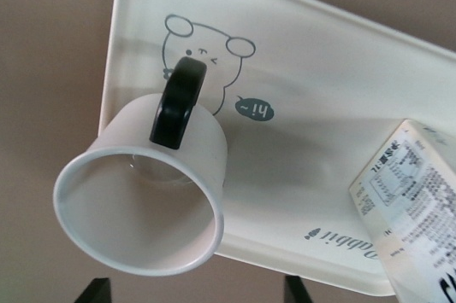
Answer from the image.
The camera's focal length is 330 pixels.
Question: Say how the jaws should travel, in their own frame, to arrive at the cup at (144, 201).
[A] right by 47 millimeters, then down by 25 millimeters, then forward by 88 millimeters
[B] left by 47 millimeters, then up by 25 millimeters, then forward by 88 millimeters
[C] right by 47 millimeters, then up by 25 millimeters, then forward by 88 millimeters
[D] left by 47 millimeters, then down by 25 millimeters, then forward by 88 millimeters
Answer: B

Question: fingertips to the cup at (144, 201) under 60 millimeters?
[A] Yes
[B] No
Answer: B

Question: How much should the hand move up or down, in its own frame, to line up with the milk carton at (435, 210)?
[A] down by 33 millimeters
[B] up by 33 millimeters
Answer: B

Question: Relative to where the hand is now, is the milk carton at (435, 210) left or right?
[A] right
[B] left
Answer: A

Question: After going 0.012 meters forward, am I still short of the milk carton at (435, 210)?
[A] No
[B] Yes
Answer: B

